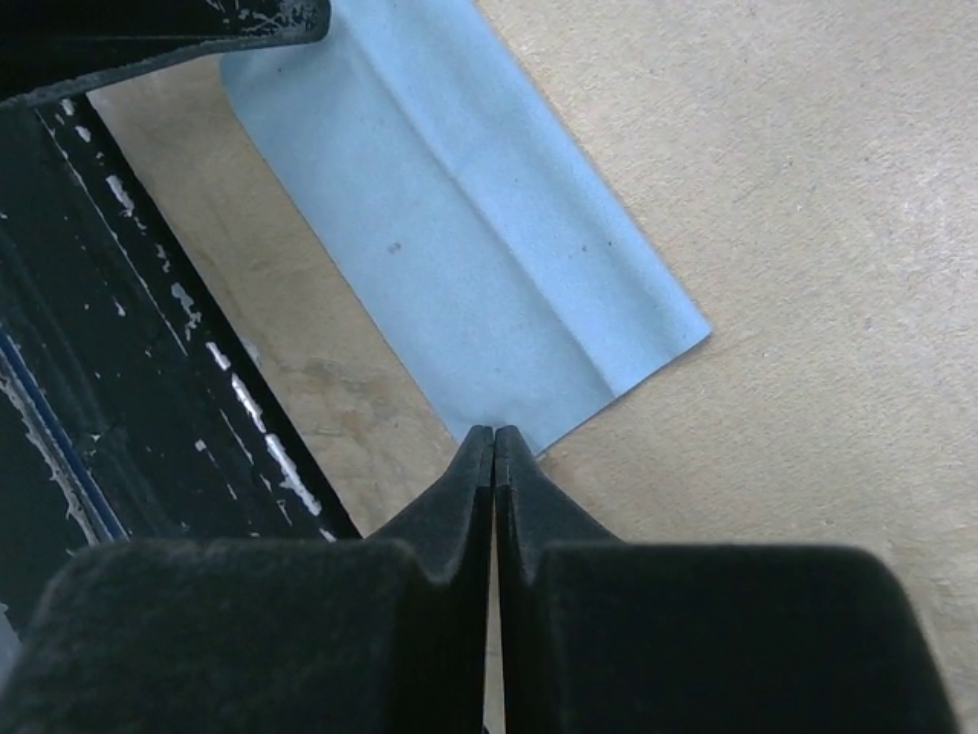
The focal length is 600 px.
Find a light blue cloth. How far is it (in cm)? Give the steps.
Position in the image: (497, 263)
Edges: (347, 279), (562, 130)
Size in pixels = sqrt((562 - 347)^2 + (279 - 130)^2) = 262 px
True size ≈ 6.7 cm
Depth = focal length * true size / size in pixels = 600 * 6.7 / 262 = 15.3 cm
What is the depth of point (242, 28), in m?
0.132
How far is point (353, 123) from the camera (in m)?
0.157
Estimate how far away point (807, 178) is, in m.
0.133
